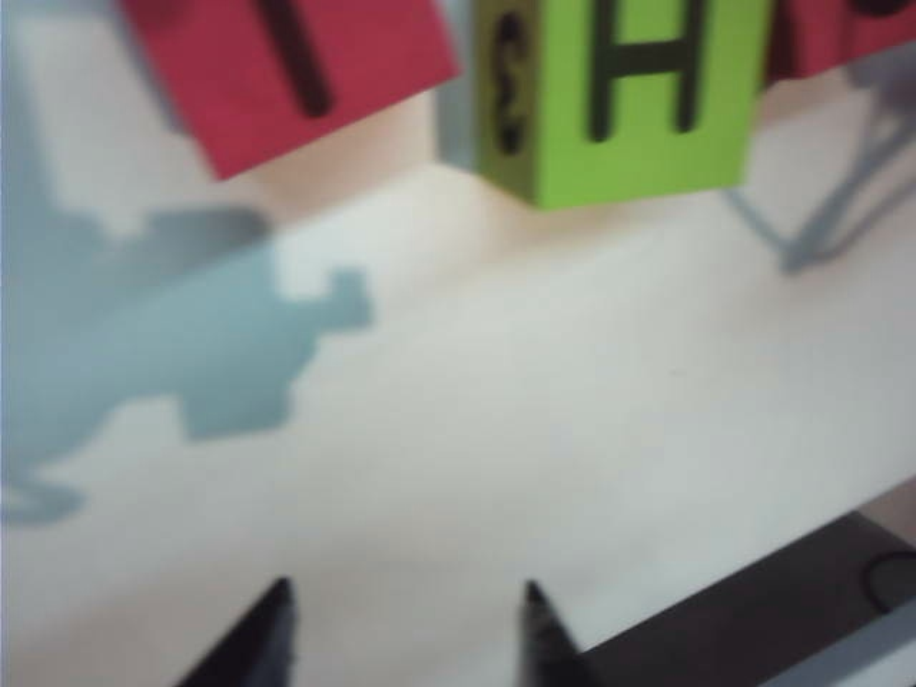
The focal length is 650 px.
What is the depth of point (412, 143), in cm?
17.6
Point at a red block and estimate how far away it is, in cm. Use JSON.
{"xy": [262, 75], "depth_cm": 11.5}
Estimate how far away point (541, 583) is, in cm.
25.2
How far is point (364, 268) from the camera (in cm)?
18.5
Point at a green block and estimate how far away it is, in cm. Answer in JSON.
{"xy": [611, 99], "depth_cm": 13.5}
